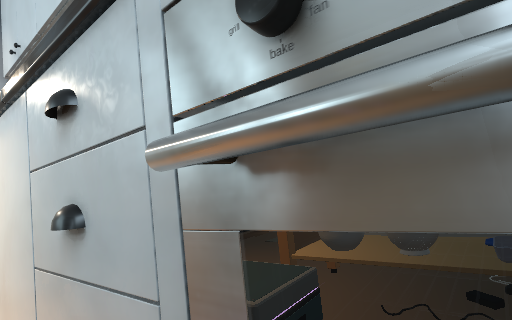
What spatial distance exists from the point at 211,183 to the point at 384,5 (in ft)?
0.556

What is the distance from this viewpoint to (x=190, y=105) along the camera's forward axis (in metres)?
0.260

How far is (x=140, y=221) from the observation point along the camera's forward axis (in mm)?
313

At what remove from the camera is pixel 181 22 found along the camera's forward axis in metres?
0.267

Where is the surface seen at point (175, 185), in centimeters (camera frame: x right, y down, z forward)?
(-7.5, 2.4, 27.4)

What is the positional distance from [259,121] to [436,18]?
104mm

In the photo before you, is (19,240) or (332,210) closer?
(332,210)

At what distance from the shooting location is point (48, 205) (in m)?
0.495

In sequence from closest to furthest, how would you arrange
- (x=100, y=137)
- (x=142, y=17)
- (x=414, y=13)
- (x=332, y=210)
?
(x=414, y=13) < (x=332, y=210) < (x=142, y=17) < (x=100, y=137)

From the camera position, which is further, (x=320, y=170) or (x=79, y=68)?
(x=79, y=68)

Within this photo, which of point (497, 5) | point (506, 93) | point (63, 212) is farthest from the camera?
point (63, 212)

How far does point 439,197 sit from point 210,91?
0.178 meters

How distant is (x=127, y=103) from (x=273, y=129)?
0.835 ft

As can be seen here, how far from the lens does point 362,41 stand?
0.165 metres

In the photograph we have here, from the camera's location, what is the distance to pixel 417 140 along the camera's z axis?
14.8cm

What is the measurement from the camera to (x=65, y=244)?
44.8 centimetres

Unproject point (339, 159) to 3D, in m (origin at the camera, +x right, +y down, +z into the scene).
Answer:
(0.049, 0.000, 0.174)

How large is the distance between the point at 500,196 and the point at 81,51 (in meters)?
0.475

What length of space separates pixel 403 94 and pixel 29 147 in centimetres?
66.8

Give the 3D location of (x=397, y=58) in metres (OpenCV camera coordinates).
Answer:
(0.074, -0.053, 0.154)

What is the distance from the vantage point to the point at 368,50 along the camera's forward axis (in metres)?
0.163

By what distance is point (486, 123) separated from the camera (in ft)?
0.429

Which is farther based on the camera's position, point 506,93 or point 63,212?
point 63,212
